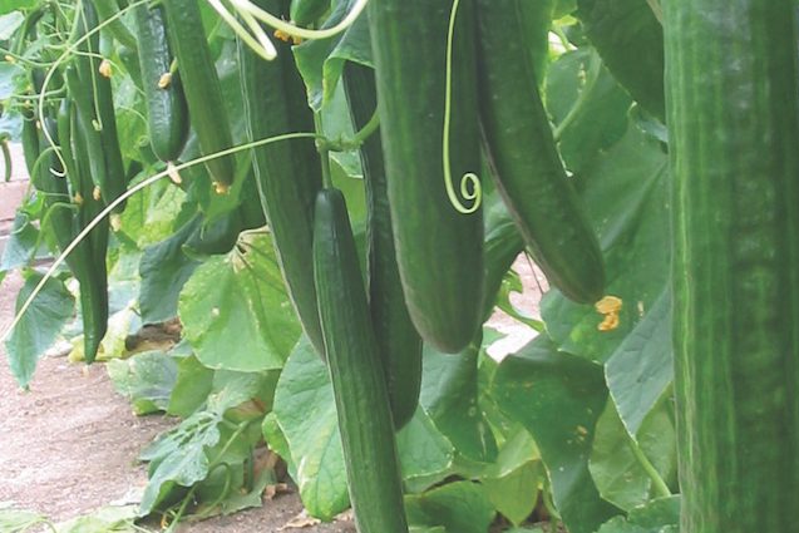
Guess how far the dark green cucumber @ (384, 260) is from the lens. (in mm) It's 1151 millimeters away.
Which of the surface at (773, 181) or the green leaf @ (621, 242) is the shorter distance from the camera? It looks like the surface at (773, 181) is nearer.
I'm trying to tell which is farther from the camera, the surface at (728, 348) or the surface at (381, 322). The farther one is the surface at (381, 322).
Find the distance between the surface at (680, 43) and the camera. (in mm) The surface at (680, 43) sits about 867 millimeters away.
